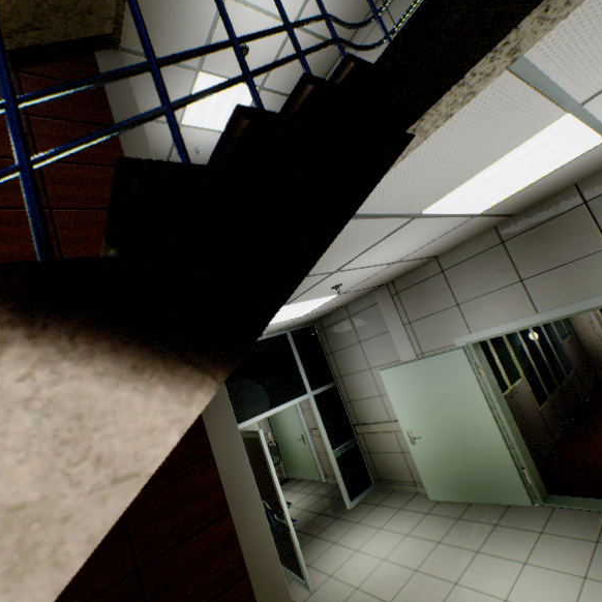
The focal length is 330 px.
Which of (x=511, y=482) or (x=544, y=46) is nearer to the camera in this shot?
(x=544, y=46)

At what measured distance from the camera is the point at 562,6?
0.86 meters

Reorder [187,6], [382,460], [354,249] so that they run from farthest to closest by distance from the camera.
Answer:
1. [382,460]
2. [187,6]
3. [354,249]

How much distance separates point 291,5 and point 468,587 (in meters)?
6.83

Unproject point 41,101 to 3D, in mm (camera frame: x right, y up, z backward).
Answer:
(-465, 358, -611)

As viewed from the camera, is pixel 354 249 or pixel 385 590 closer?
pixel 354 249

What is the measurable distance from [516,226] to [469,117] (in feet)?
9.36

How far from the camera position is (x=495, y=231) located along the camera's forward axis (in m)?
3.83

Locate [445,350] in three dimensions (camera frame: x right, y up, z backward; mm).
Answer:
(2030, -693, -4581)

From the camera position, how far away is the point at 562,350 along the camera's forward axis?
6455mm

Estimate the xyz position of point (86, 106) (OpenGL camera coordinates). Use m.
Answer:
(-2.23, 2.03, -3.52)

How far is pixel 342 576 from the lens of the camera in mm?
4032

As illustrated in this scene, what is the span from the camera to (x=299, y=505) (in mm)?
6603

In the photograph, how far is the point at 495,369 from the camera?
15.9ft

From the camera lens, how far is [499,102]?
1356 millimetres

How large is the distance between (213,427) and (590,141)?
11.9ft

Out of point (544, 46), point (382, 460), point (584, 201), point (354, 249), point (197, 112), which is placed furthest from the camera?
point (382, 460)

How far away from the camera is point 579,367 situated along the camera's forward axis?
661 centimetres

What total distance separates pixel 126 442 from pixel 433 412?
4988 mm

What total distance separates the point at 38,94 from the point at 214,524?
315cm

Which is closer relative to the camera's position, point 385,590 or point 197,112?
point 385,590

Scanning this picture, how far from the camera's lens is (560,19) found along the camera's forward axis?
90 centimetres

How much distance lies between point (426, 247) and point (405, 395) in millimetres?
2458
